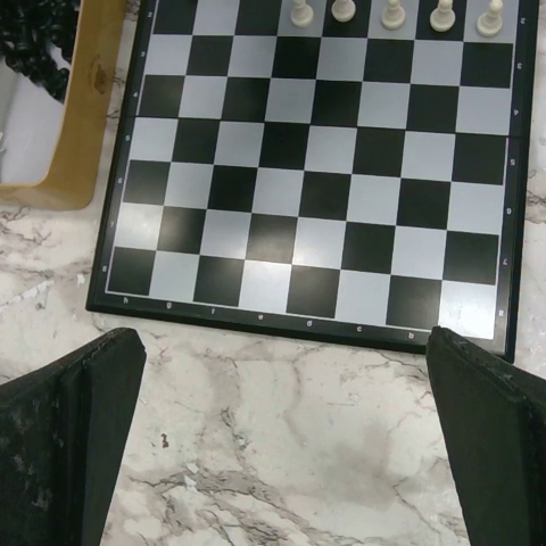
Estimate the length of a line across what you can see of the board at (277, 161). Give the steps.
Real size: about 27.8 cm
Edge pixels: (115, 149), (524, 180)
Size in pixels = sqrt((524 - 115)^2 + (180 - 149)^2) = 410 px
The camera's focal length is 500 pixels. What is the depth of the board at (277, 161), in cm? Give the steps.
Depth = focal length * real size / size in pixels = 500 * 27.8 / 410 = 33.9 cm
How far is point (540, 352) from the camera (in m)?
0.306
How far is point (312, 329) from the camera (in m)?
0.314
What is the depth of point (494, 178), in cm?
30.9
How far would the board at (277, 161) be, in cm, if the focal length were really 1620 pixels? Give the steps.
Depth = focal length * real size / size in pixels = 1620 * 27.8 / 410 = 109.8 cm
